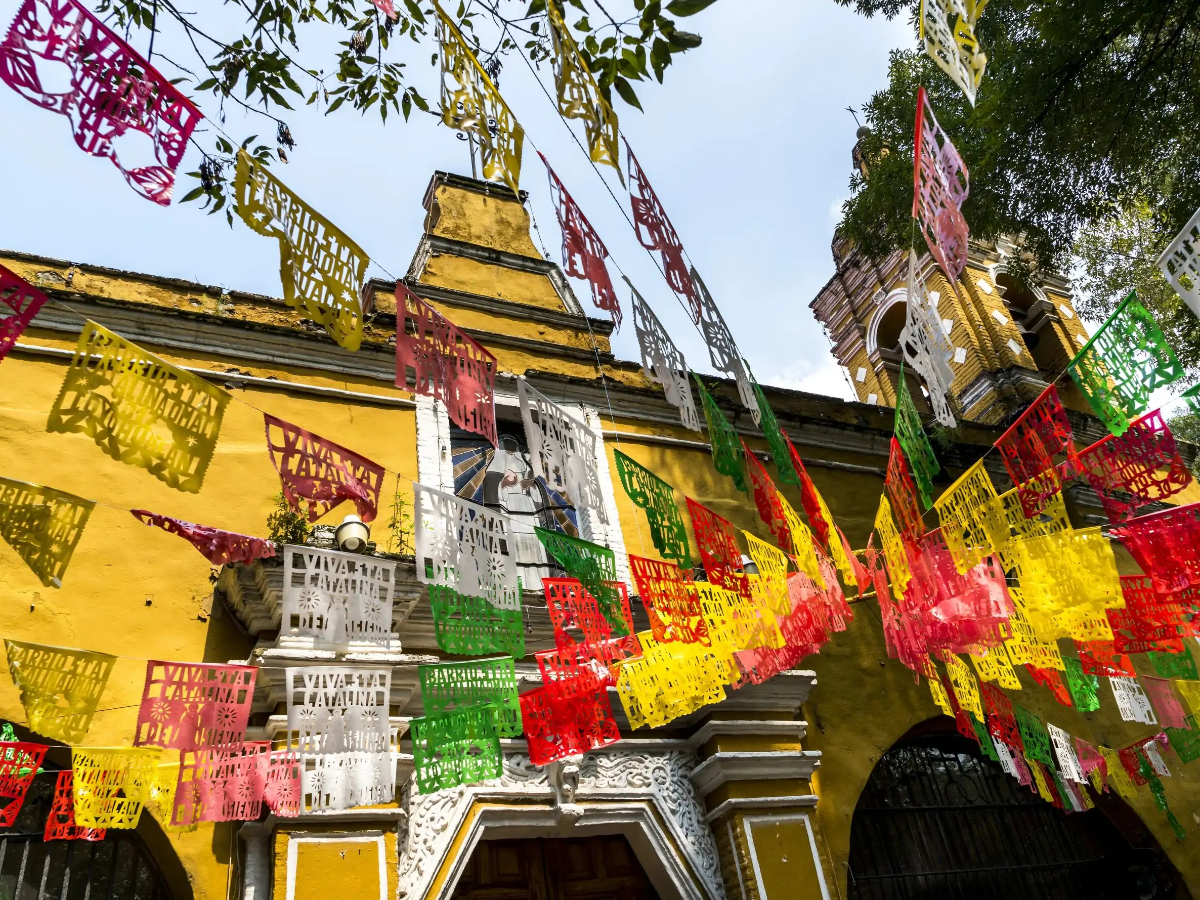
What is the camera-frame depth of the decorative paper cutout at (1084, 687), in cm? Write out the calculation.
Edges: (1077, 657), (1088, 712)
Real span across the line of sight ≈ 36.3 cm
Span in pixels = √((1088 − 1077)² + (712 − 657)²) = 56 px
Focal length ≈ 940 px
Distance from the camera = focal length × real span ÷ span in pixels = 940 × 36.3 ÷ 56 = 609.3 cm
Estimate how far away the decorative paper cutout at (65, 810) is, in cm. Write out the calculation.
Edges: (70, 769), (70, 840)
Real span across the line of sight ≈ 28.0 cm
Span in pixels = 840 − 769 = 71 px
Distance from the camera = focal length × real span ÷ span in pixels = 940 × 28.0 ÷ 71 = 370.7 cm
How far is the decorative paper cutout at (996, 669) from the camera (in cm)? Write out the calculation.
Edges: (993, 647), (1012, 689)
Real span across the line of sight ≈ 25.8 cm
Span in pixels = √((1012 − 993)² + (689 − 647)²) = 46 px
Distance from the camera = focal length × real span ÷ span in pixels = 940 × 25.8 ÷ 46 = 527.2 cm
